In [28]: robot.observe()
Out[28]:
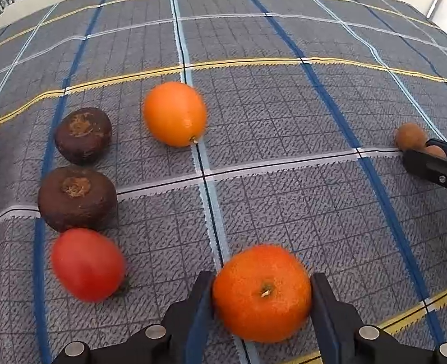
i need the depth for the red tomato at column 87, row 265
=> Its depth is about 3.9 inches.
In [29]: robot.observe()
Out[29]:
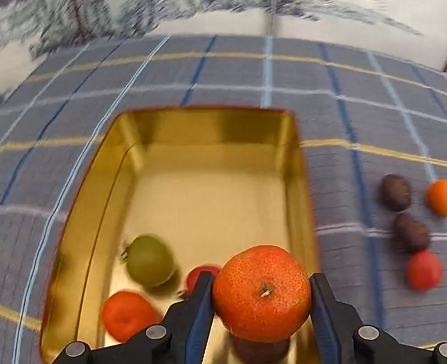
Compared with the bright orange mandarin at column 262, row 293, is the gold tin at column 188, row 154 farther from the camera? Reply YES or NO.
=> YES
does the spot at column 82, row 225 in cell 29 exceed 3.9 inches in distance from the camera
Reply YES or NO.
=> YES
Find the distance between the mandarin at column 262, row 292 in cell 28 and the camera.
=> It's about 3.7 inches away.
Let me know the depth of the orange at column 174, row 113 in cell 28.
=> Approximately 5.7 inches.
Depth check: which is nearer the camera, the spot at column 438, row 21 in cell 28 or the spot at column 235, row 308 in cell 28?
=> The spot at column 235, row 308 in cell 28 is closer to the camera.
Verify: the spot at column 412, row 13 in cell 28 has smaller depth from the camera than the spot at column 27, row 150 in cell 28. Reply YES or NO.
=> NO
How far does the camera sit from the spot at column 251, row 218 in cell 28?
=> The depth is 5.7 inches.
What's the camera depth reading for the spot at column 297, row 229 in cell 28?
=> Approximately 5.6 inches.
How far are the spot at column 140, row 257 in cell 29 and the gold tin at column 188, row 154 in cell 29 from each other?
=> I get 5.2 inches.
